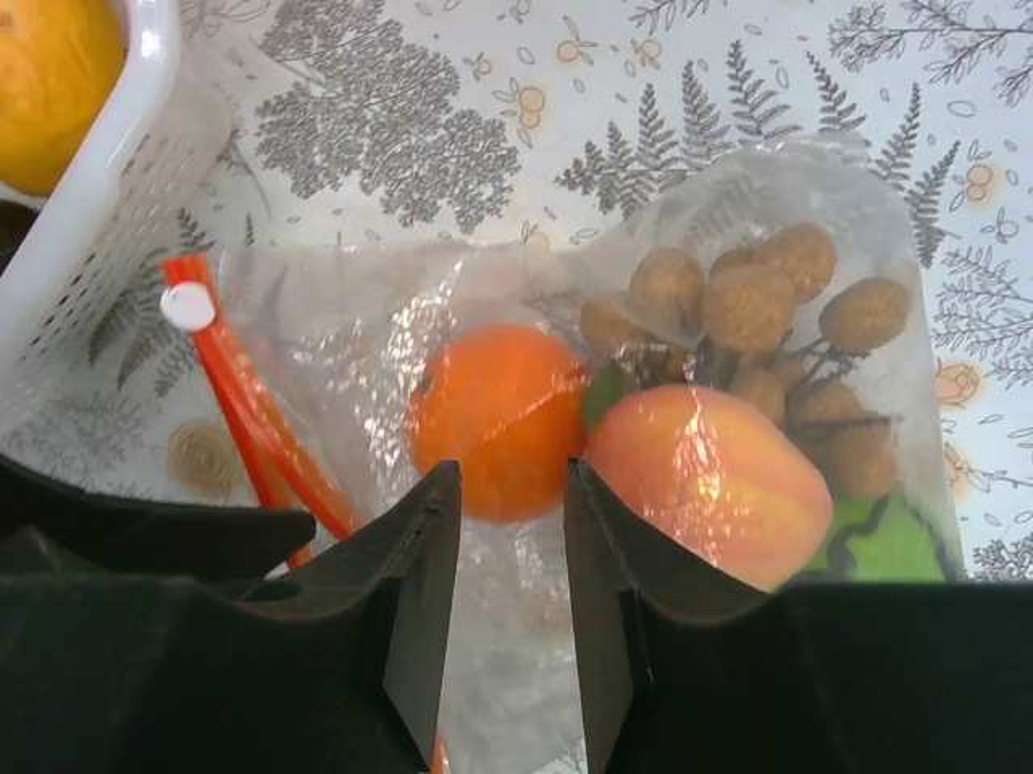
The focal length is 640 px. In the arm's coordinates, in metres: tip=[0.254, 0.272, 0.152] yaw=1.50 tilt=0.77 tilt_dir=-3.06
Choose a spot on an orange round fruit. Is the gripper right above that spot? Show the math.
Orange round fruit: pixel (496, 402)
Spot straight below the gripper: (544, 426)
Offset right in the picture ≈ -0.017 m
Offset up in the picture ≈ 0.008 m
Picture right, in the arm's axes = (cos(yaw), sin(yaw)) = (cos(1.50), sin(1.50)) = (0.071, 0.997)
Picture up, in the arm's axes = (-sin(yaw), cos(yaw)) = (-0.997, 0.071)
Move = offset right × picture right + offset up × picture up = -0.017 × (0.071, 0.997) + 0.008 × (-0.997, 0.071) = (-0.009, -0.016) m
New position = tip + move = (0.254, 0.272) + (-0.009, -0.016) = (0.245, 0.256) m
Length of the move = √((-0.009)² + (-0.016)²) = 0.018 m
Lined up (within 0.02 m)? 0.018 < 0.02, so yes
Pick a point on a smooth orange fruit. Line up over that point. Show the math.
Smooth orange fruit: pixel (62, 52)
Spot straight below the gripper: (544, 426)
Offset right in the picture ≈ -0.181 m
Offset up in the picture ≈ 0.137 m
Picture right, in the arm's axes = (cos(yaw), sin(yaw)) = (cos(1.50), sin(1.50)) = (0.071, 0.997)
Picture up, in the arm's axes = (-sin(yaw), cos(yaw)) = (-0.997, 0.071)
Move = offset right × picture right + offset up × picture up = -0.181 × (0.071, 0.997) + 0.137 × (-0.997, 0.071) = (-0.149, -0.171) m
New position = tip + move = (0.254, 0.272) + (-0.149, -0.171) = (0.105, 0.101) m
Length of the move = √((-0.149)² + (-0.171)²) = 0.227 m
Lined up already (within 0.02 m)? 0.227 ≥ 0.02, so no
